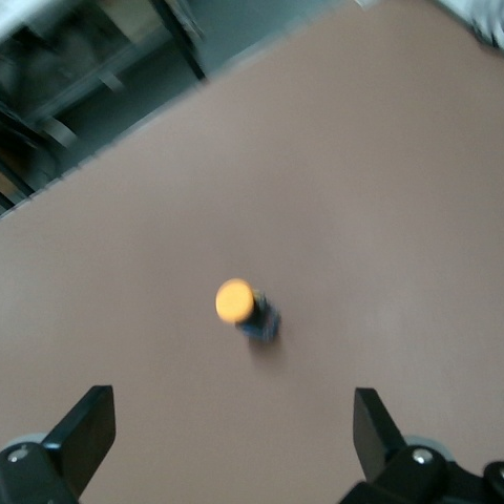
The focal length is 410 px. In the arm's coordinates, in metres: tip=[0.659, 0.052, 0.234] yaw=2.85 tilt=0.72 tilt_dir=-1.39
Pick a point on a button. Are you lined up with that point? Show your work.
Button: pixel (248, 311)
Going straight down, the gripper lands at: (352, 456)
Offset right in the picture ≈ -0.064 m
Offset up in the picture ≈ 0.117 m
Picture right, in the arm's axes = (cos(yaw), sin(yaw)) = (cos(2.85), sin(2.85)) = (-0.958, 0.287)
Picture up, in the arm's axes = (-sin(yaw), cos(yaw)) = (-0.287, -0.958)
Move = offset right × picture right + offset up × picture up = -0.064 × (-0.958, 0.287) + 0.117 × (-0.287, -0.958) = (0.028, -0.130) m
Goal = tip + move = (0.659, 0.052) + (0.028, -0.130) = (0.687, -0.078) m
Distance to move = √(0.028² + (-0.130)²) = 0.133 m
Lined up (within 0.02 m)? 0.133 ≥ 0.02, so no
